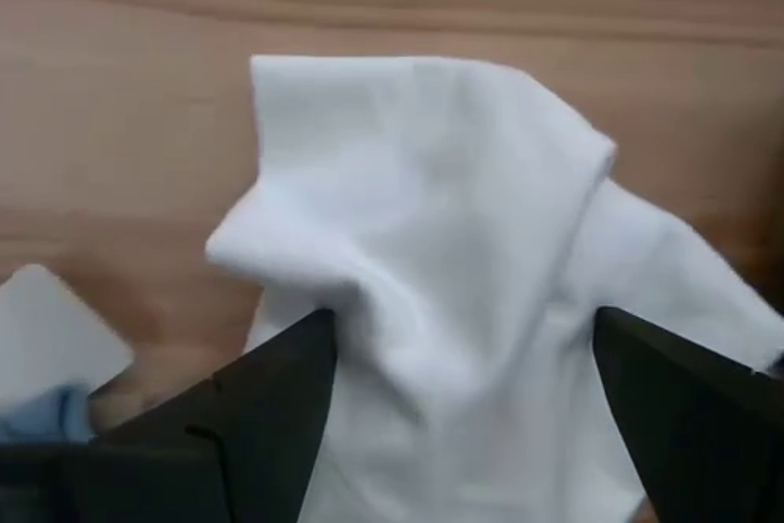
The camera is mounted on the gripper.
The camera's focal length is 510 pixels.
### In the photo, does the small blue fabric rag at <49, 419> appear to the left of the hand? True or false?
true

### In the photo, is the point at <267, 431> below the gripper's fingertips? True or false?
True.

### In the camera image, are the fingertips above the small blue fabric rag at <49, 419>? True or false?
True.

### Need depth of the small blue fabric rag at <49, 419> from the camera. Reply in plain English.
Approximately 5 in.

